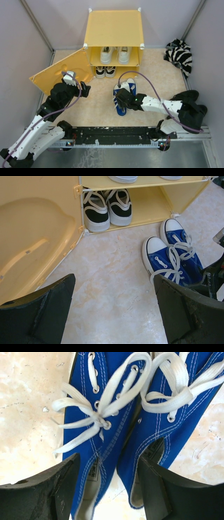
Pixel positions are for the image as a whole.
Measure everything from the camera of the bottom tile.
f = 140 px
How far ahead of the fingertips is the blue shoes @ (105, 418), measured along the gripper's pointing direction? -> 1.0 inches
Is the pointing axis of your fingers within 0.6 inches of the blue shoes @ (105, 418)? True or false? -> False
